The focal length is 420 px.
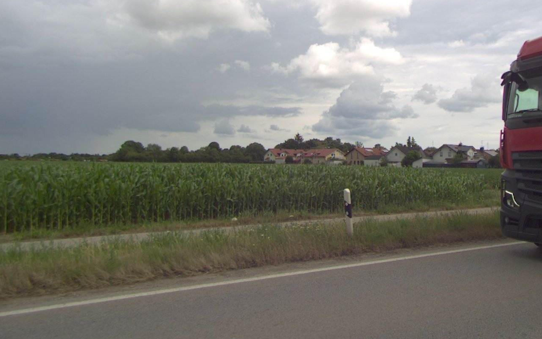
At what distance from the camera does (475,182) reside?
1954 cm

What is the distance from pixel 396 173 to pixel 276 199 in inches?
298

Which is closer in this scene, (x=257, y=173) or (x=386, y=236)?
(x=386, y=236)

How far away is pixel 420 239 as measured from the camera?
7.47 m

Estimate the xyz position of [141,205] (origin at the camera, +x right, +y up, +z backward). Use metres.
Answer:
(-3.80, -1.03, -13.08)

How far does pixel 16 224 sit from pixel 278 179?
23.7 feet

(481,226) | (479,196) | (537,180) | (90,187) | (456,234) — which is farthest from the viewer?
(479,196)

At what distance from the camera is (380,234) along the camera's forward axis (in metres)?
7.36

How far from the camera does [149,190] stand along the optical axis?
493 inches

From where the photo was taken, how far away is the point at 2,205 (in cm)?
1159

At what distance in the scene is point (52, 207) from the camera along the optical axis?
1169cm

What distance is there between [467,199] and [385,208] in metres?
4.61

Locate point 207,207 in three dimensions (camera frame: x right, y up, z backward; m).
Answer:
(-1.93, -1.11, -13.42)

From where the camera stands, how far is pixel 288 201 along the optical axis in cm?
1431

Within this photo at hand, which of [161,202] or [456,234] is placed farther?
[161,202]

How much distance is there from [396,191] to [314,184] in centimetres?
436

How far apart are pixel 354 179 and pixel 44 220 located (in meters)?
10.3

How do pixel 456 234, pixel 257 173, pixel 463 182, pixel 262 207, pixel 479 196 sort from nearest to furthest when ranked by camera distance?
1. pixel 456 234
2. pixel 262 207
3. pixel 257 173
4. pixel 479 196
5. pixel 463 182

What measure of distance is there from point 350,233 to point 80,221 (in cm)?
692

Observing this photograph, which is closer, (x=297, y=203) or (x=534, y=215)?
(x=534, y=215)

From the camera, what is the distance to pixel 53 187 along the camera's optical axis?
38.2 feet

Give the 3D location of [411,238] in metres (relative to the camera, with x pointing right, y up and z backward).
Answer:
(2.57, -1.22, -7.44)

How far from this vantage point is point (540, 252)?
6.59m
